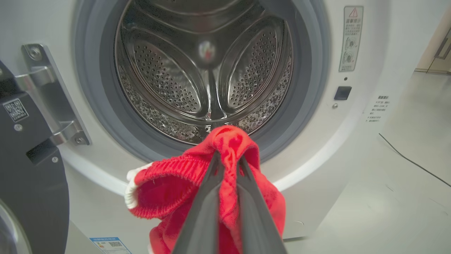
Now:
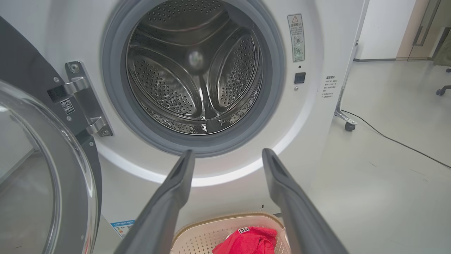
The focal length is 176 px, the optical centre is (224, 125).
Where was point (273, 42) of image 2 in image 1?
[318, 41]
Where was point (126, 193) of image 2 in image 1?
[106, 209]
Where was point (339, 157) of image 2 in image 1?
[353, 176]
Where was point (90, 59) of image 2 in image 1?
[58, 42]
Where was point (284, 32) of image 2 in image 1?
[336, 29]
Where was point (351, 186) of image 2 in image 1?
[365, 212]
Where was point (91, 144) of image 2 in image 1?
[54, 159]
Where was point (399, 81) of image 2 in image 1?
[418, 95]
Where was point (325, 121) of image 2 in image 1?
[361, 149]
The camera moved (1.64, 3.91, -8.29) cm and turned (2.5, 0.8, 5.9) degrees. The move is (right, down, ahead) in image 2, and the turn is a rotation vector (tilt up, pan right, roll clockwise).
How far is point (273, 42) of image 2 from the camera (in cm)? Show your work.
Match in image 1: (318, 41)
Lens distortion: small
Without the rotation = (318, 41) rotated by (-2.5, -0.8, -5.9) degrees = (305, 42)
Disparity in x = 305 − 273 = 32 px
Pixels from centre = 305 − 224 = 81 px
Depth = (focal length × move right − pixels from centre × move ahead) ÷ disparity = (176 × 1.64 − 81 × (-8.29)) ÷ 32 = (288.64 − (-671.49)) ÷ 32 = 960.13 ÷ 32 = 30.0 cm
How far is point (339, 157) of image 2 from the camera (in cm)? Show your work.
Match in image 1: (353, 176)
Lens distortion: small
Without the rotation = (353, 176) rotated by (-2.5, -0.8, -5.9) degrees = (356, 170)
Disparity in x = 356 − 339 = 17 px
Pixels from centre = 356 − 224 = 132 px
Depth = (focal length × move right − pixels from centre × move ahead) ÷ disparity = (176 × 1.64 − 132 × (-8.29)) ÷ 17 = (288.64 − (-1094.28)) ÷ 17 = 1382.92 ÷ 17 = 81.3 cm
